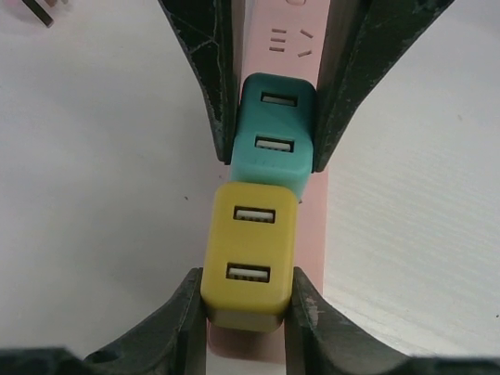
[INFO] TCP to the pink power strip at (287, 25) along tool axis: 13 cm
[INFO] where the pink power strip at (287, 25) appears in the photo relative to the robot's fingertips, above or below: above
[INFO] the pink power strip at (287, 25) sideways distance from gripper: right by 2 cm
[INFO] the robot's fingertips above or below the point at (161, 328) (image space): above
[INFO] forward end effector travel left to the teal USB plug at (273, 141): 2 cm
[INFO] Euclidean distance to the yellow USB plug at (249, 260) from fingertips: 4 cm
